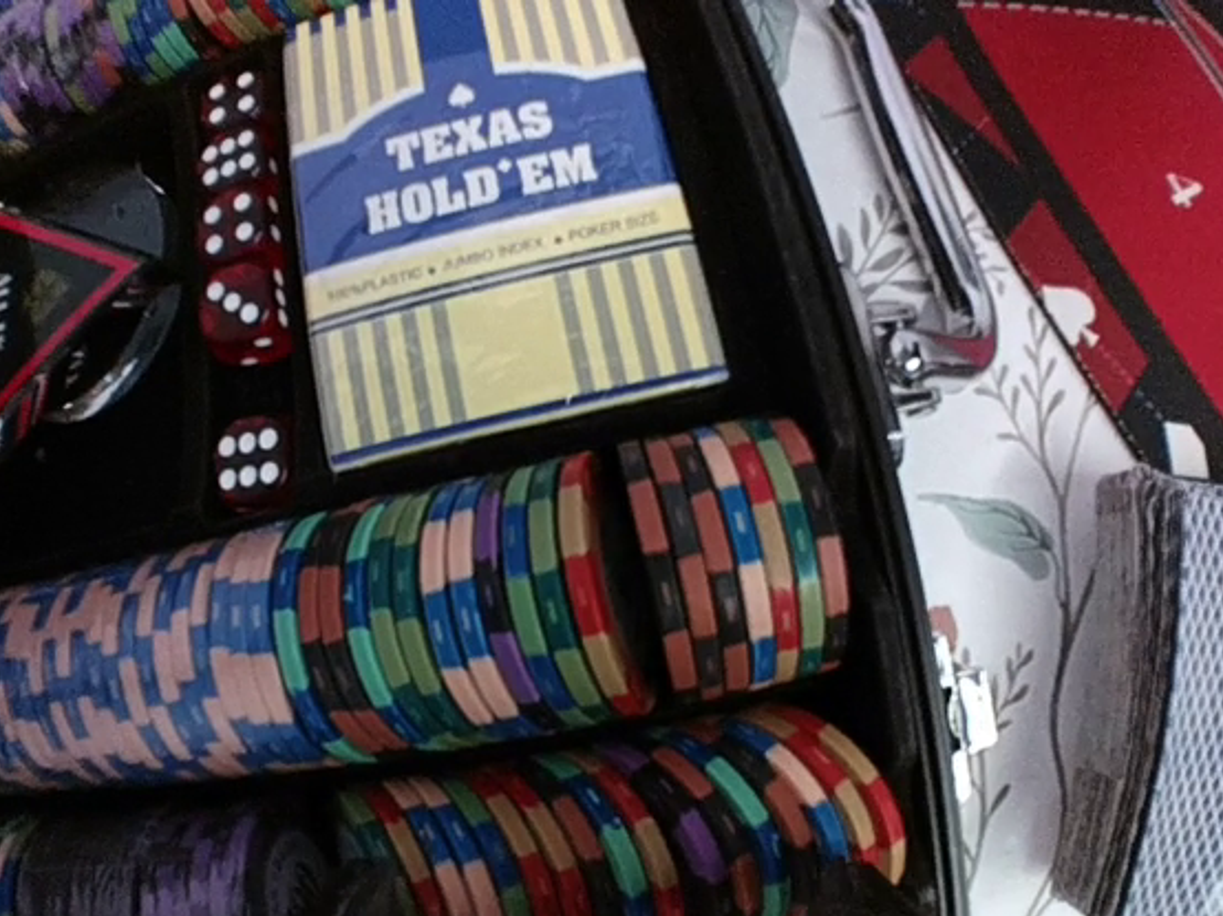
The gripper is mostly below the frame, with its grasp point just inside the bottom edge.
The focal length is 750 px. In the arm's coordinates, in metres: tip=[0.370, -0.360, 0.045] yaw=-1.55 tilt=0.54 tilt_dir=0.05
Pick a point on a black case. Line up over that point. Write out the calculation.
Black case: pixel (111, 486)
Where the gripper would land: (611, 895)
Error right in the picture: about -0.104 m
Error up in the picture: about 0.062 m
Picture right, in the arm's axes = (cos(yaw), sin(yaw)) = (cos(-1.55), sin(-1.55)) = (0.021, -1.000)
Picture up, in the arm's axes = (-sin(yaw), cos(yaw)) = (1.000, 0.021)
Move = error right * picture right + error up * picture up = -0.104 * (0.021, -1.000) + 0.062 * (1.000, 0.021) = (0.060, 0.105) m
Target = tip + move = (0.370, -0.360) + (0.060, 0.105) = (0.430, -0.255) m
Length of the move = sqrt(0.060^2 + 0.105^2) = 0.121 m
Lined up before moving (within 0.02 m)? 0.121 >= 0.02, so no
